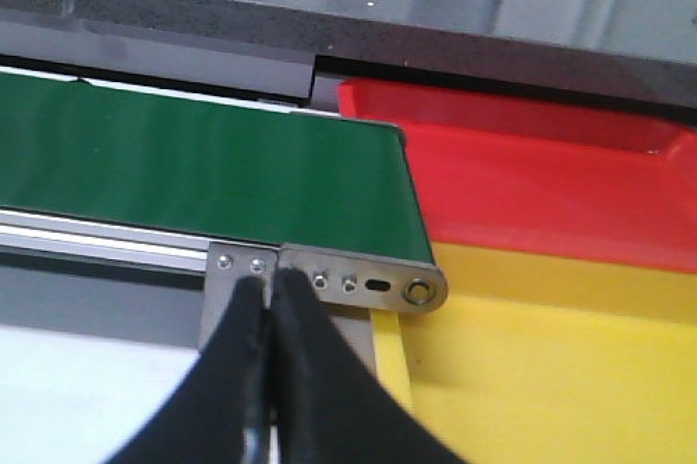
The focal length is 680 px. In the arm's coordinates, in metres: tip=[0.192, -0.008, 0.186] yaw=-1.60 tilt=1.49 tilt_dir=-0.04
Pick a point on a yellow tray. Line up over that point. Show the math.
Yellow tray: pixel (563, 372)
Spot straight below the gripper: below the picture
Error right in the picture ~ 0.171 m
Error up in the picture ~ 0.187 m
Picture right, in the arm's axes = (cos(yaw), sin(yaw)) = (cos(-1.60), sin(-1.60)) = (-0.029, -1.000)
Picture up, in the arm's axes = (-sin(yaw), cos(yaw)) = (1.000, -0.029)
Move = error right * picture right + error up * picture up = 0.171 * (-0.029, -1.000) + 0.187 * (1.000, -0.029) = (0.182, -0.176) m
New position = tip + move = (0.192, -0.008) + (0.182, -0.176) = (0.374, -0.184) m
Length of the move = sqrt(0.182**2 + (-0.176)**2) = 0.253 m
Lined up already (within 0.02 m)? 0.253 >= 0.02, so no
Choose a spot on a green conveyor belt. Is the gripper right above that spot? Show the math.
Green conveyor belt: pixel (82, 149)
Spot straight below the gripper: below the picture
Error right in the picture ~ -0.096 m
Error up in the picture ~ 0.247 m
Picture right, in the arm's axes = (cos(yaw), sin(yaw)) = (cos(-1.60), sin(-1.60)) = (-0.029, -1.000)
Picture up, in the arm's axes = (-sin(yaw), cos(yaw)) = (1.000, -0.029)
Move = error right * picture right + error up * picture up = -0.096 * (-0.029, -1.000) + 0.247 * (1.000, -0.029) = (0.250, 0.089) m
New position = tip + move = (0.192, -0.008) + (0.250, 0.089) = (0.442, 0.081) m
Length of the move = sqrt(0.250**2 + 0.089**2) = 0.265 m
Lined up (within 0.02 m)? 0.265 >= 0.02, so no
